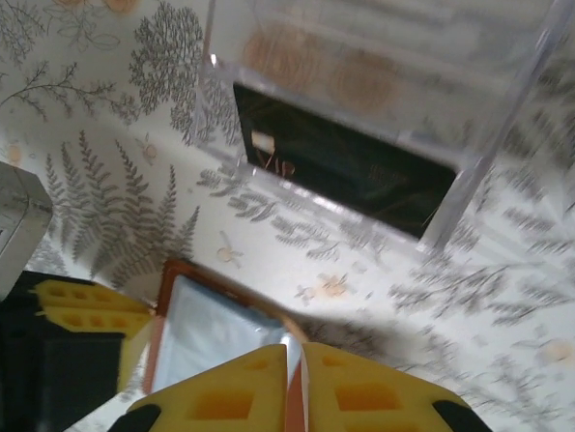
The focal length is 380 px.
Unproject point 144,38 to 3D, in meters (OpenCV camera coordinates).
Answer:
(-0.078, -0.097, 0.205)

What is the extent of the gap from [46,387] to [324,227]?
14.1 centimetres

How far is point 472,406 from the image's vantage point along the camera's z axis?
17.2 centimetres

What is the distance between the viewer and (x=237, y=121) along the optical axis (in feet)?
0.631

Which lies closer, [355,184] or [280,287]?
[355,184]

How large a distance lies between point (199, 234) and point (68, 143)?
0.369 feet

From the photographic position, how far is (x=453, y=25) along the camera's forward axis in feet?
0.481

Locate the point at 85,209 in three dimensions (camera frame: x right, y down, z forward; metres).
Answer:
(-0.133, -0.004, 0.248)

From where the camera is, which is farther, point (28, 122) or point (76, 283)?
point (28, 122)

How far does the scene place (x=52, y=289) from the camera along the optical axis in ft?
0.631

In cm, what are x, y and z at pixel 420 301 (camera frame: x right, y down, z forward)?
(6.1, 3.9, 17.2)

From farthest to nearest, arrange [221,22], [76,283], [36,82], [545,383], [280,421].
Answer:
1. [36,82]
2. [76,283]
3. [221,22]
4. [545,383]
5. [280,421]

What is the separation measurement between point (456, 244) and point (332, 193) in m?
0.058

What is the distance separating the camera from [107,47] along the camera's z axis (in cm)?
21.7

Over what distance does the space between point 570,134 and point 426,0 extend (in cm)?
7.5

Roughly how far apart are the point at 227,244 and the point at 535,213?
0.479ft

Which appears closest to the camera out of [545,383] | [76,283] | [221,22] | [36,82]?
[545,383]

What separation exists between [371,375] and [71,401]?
0.164 m

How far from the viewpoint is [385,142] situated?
0.125 meters

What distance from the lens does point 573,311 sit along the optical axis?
149 millimetres

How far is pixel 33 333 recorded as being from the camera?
156 millimetres

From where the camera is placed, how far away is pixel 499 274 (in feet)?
0.515

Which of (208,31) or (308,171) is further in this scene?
(208,31)
